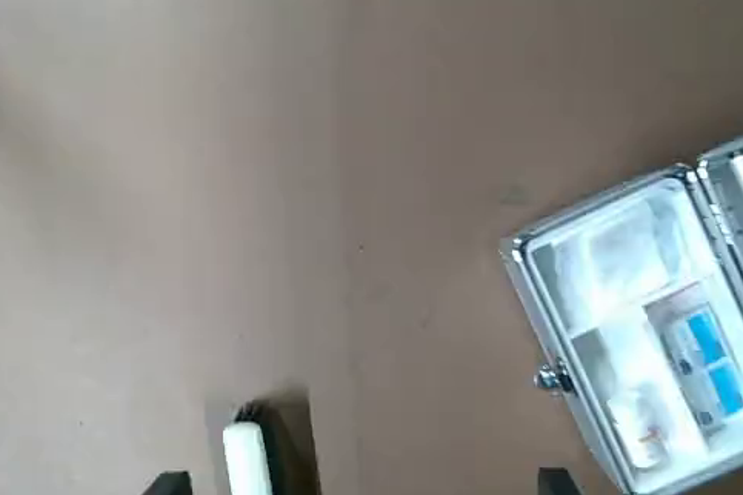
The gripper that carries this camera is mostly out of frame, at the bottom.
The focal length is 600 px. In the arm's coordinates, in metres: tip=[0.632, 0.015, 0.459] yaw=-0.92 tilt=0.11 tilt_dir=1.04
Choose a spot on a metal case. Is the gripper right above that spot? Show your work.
Metal case: pixel (663, 332)
Where the gripper would land: (415, 312)
Error right in the image ≈ 0.215 m
Error up in the image ≈ -0.009 m
Image right, in the arm's axes = (cos(yaw), sin(yaw)) = (cos(-0.92), sin(-0.92)) = (0.606, -0.796)
Image up, in the arm's axes = (-sin(yaw), cos(yaw)) = (0.796, 0.606)
Move = error right × image right + error up × image up = 0.215 × (0.606, -0.796) + (-0.009) × (0.796, 0.606) = (0.123, -0.177) m
Target = tip + move = (0.632, 0.015) + (0.123, -0.177) = (0.755, -0.162) m
Length of the move = √(0.123² + (-0.177)²) = 0.216 m
Lined up (within 0.02 m)? 0.216 ≥ 0.02, so no
